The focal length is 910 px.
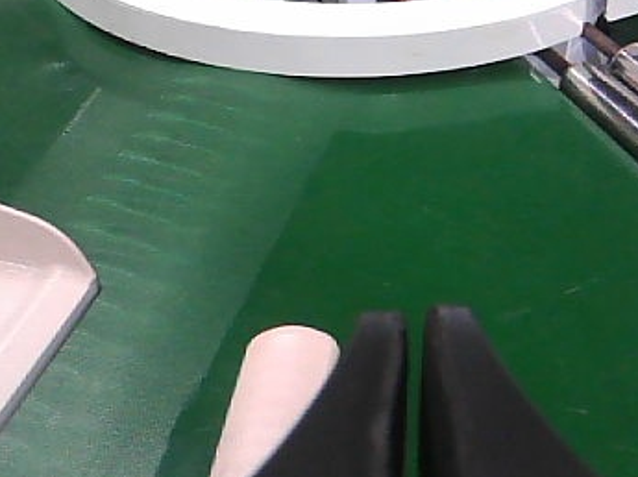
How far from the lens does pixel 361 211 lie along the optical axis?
1.640ft

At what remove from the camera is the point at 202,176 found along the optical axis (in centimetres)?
52.9

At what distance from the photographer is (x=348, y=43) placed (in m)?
0.564

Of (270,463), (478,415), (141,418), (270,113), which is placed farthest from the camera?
(270,113)

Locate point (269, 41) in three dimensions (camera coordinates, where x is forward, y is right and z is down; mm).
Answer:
(573, -32, -124)

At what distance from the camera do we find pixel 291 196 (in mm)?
512

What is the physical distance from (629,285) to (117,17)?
377 mm

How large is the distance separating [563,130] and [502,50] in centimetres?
7.6

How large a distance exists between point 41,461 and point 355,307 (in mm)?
151

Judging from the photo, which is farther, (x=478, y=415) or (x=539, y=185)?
(x=539, y=185)

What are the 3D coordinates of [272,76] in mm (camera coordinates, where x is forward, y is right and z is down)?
(590, -30, -105)

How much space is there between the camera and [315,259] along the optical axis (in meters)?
0.477

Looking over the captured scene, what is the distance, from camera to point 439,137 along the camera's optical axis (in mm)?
539

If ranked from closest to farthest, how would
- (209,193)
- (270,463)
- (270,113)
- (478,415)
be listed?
(478,415)
(270,463)
(209,193)
(270,113)

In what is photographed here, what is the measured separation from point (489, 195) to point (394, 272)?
0.254 feet

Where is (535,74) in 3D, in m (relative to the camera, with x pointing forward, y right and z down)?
(0.582, 0.141, -0.107)

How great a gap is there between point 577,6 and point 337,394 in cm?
48.9

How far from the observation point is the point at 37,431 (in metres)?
0.417

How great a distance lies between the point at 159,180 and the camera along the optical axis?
0.530m

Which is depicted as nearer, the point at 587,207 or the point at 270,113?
the point at 587,207

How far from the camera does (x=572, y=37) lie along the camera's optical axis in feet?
1.939

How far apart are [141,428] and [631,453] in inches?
8.19

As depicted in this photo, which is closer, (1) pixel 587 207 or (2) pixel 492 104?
(1) pixel 587 207
